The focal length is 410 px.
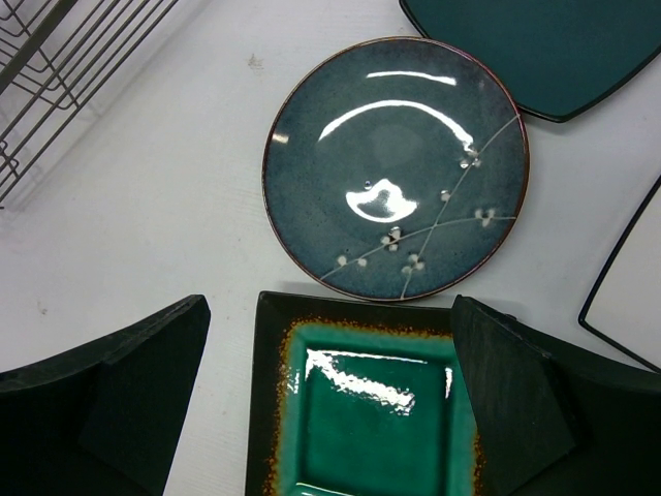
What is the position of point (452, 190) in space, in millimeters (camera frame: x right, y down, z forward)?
(99, -44, 320)

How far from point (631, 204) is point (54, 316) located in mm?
556

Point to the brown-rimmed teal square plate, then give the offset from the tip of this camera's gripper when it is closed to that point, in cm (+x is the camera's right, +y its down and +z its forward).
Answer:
(367, 412), offset (3.3, 11.5, 18.2)

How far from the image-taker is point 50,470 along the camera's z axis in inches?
2.71

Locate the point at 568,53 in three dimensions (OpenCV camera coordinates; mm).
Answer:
(176, -141, 293)

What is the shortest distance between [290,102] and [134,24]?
0.224 metres

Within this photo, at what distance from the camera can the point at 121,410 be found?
89 mm

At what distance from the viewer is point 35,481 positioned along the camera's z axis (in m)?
0.067

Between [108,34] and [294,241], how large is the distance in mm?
323

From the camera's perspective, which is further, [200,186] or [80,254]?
[80,254]

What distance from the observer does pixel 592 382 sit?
6.9cm

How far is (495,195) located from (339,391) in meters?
0.199

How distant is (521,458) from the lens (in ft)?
0.307

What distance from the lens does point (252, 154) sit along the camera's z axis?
38.5 centimetres

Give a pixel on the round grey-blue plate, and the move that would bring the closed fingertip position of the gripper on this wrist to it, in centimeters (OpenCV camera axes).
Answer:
(392,155), offset (5.5, -9.6, 18.9)

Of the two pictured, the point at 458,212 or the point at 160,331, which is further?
the point at 458,212

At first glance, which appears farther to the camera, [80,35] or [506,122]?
[80,35]

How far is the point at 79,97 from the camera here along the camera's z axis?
45.0 cm

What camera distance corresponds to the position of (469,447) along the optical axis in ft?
1.001
